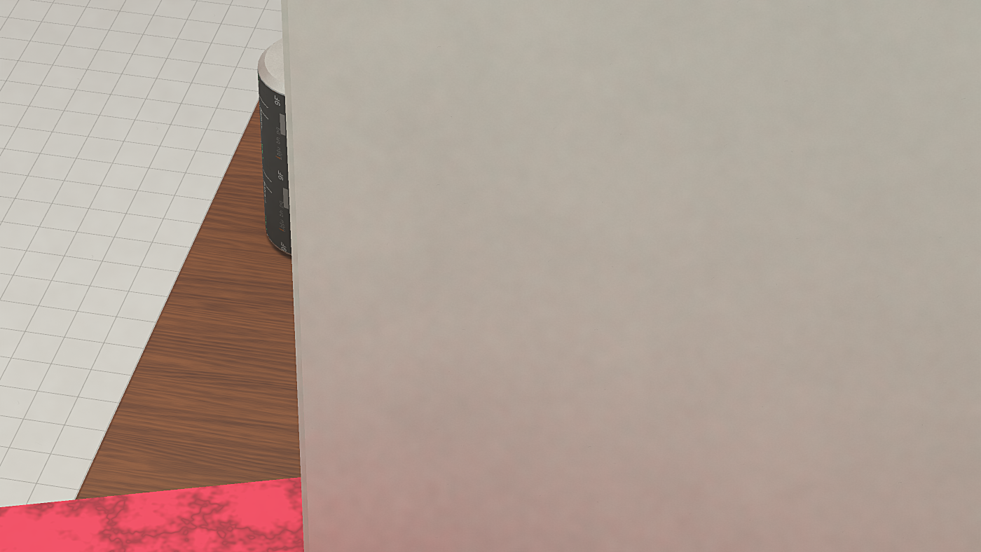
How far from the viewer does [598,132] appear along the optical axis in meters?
1.053

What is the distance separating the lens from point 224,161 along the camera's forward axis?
8.524 ft

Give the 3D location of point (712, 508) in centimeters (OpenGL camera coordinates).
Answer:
(10.3, -10.8, -117.8)

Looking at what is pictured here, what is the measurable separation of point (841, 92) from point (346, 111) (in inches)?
8.13

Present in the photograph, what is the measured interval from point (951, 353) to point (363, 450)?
0.278 m

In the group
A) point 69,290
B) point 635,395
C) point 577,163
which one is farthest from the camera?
point 69,290

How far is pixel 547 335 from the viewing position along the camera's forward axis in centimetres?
112.7

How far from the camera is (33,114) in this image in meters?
2.656

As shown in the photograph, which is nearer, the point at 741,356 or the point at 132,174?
the point at 741,356

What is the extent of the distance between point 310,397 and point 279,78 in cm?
28.7

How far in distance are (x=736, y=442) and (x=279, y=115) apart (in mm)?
384

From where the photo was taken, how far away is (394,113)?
106.2 centimetres

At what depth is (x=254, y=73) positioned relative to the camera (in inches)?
107.08

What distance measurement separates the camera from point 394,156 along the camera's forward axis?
107.7cm

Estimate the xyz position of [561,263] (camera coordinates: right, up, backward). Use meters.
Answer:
(0.031, 0.006, -1.100)

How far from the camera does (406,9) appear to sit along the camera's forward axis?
1.029 m

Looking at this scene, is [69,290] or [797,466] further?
[69,290]

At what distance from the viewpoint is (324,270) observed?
1.122m

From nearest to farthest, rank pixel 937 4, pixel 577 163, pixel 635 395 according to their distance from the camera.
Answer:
pixel 937 4 → pixel 577 163 → pixel 635 395

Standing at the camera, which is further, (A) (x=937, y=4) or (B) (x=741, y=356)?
(B) (x=741, y=356)

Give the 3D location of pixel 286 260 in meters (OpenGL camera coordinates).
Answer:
(-0.119, 0.009, -1.475)

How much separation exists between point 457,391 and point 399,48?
0.187 meters

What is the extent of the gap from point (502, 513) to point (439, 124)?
225 millimetres
